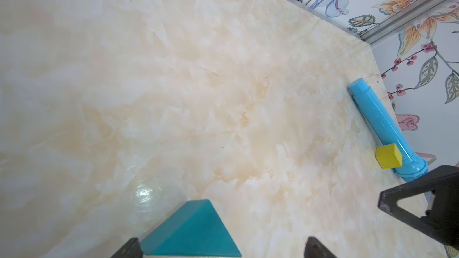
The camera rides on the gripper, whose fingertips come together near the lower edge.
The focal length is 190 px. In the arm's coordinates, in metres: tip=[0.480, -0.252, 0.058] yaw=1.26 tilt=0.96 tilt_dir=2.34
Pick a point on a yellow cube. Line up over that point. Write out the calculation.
Yellow cube: at (388, 155)
Spot straight below the gripper: (187, 239)
Error right in the image ~ 0.376 m
Error up in the image ~ 0.108 m
Image right, in the arm's axes = (cos(yaw), sin(yaw)) = (cos(1.26), sin(1.26)) = (0.306, 0.952)
Image up, in the arm's axes = (-sin(yaw), cos(yaw)) = (-0.952, 0.306)
Move = error right * image right + error up * image up = 0.376 * (0.306, 0.952) + 0.108 * (-0.952, 0.306) = (0.012, 0.391) m
Target = tip + move = (0.480, -0.252) + (0.012, 0.391) = (0.492, 0.139) m
Distance to move = sqrt(0.012**2 + 0.391**2) = 0.391 m
Lined up before moving (within 0.02 m)? 0.391 >= 0.02, so no
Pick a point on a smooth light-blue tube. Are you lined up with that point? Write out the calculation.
Smooth light-blue tube: at (380, 123)
Spot straight below the gripper: (187, 239)
Error right in the image ~ 0.363 m
Error up in the image ~ 0.164 m
Image right, in the arm's axes = (cos(yaw), sin(yaw)) = (cos(1.26), sin(1.26)) = (0.306, 0.952)
Image up, in the arm's axes = (-sin(yaw), cos(yaw)) = (-0.952, 0.306)
Move = error right * image right + error up * image up = 0.363 * (0.306, 0.952) + 0.164 * (-0.952, 0.306) = (-0.045, 0.396) m
Target = tip + move = (0.480, -0.252) + (-0.045, 0.396) = (0.435, 0.144) m
Distance to move = sqrt((-0.045)**2 + 0.396**2) = 0.399 m
Lined up (within 0.02 m)? 0.399 >= 0.02, so no
